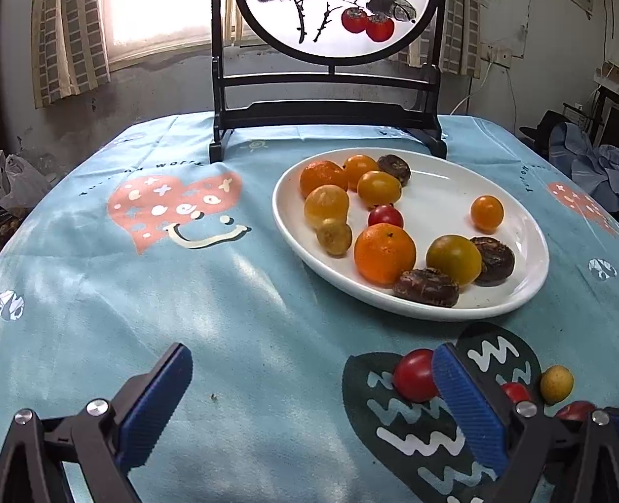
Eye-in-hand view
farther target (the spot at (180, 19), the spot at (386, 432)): the spot at (180, 19)
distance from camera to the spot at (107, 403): 0.063 m
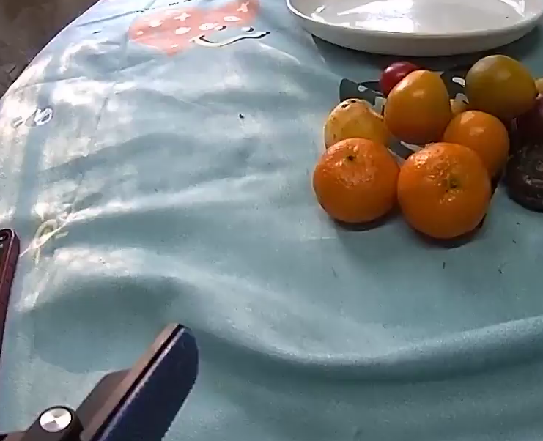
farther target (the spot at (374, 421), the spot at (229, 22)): the spot at (229, 22)
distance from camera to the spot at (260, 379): 0.172 m
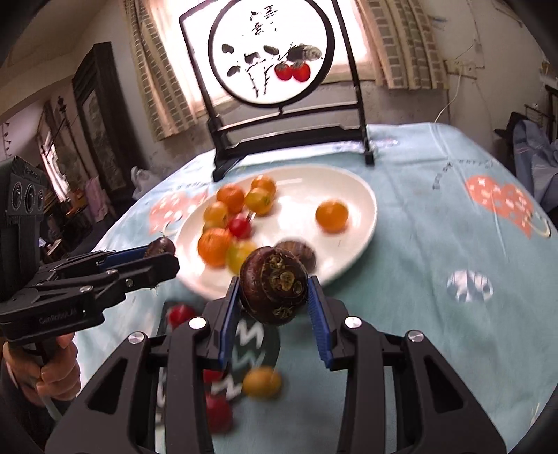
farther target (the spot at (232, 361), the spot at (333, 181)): the spot at (333, 181)
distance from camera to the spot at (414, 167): 0.300 m
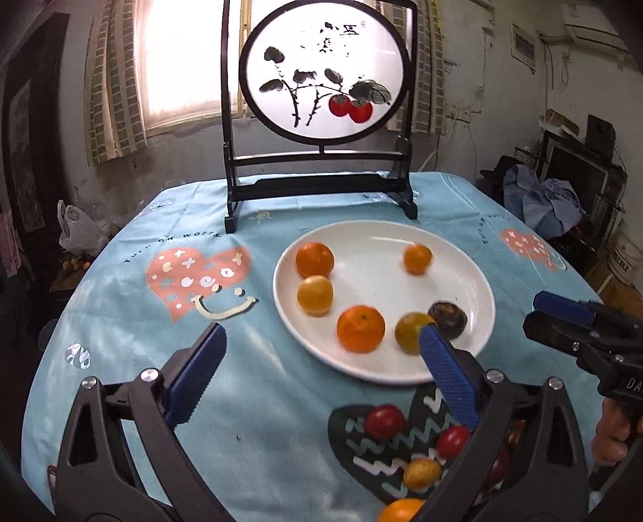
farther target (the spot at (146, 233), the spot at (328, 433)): the spot at (146, 233)
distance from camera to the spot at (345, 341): 0.210 m
